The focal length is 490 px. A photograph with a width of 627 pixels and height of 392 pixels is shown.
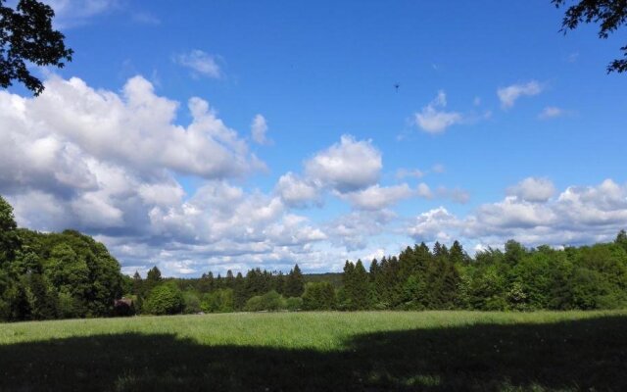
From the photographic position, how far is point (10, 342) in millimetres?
21531

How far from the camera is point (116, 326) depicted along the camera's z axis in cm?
3019

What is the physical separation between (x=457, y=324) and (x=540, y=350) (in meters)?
9.07

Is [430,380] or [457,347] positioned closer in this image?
[430,380]

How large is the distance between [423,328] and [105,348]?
12778mm

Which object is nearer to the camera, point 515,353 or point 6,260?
point 515,353

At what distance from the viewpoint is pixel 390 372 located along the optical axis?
11.1 metres

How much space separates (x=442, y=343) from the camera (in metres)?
15.9

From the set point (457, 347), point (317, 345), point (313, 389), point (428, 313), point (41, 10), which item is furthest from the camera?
point (428, 313)

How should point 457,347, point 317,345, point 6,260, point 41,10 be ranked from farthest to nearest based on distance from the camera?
point 6,260 > point 317,345 > point 457,347 > point 41,10

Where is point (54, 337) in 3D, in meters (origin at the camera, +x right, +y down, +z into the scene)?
(-12.38, 6.76, 23.30)

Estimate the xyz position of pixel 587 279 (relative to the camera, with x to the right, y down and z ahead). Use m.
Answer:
(44.53, 13.62, 79.31)

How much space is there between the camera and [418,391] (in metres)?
9.12

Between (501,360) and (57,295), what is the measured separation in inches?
2654

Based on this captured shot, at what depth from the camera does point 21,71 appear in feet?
38.5

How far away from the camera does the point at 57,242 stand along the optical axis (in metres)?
77.3

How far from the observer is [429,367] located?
11758 millimetres

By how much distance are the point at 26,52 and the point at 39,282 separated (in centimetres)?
6197

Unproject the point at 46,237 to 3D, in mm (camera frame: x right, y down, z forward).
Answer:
(-43005, 6707, 78562)

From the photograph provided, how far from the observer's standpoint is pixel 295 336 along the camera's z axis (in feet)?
66.0

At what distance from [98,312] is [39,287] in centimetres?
1452

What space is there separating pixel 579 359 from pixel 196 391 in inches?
348

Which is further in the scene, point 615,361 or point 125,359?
point 125,359
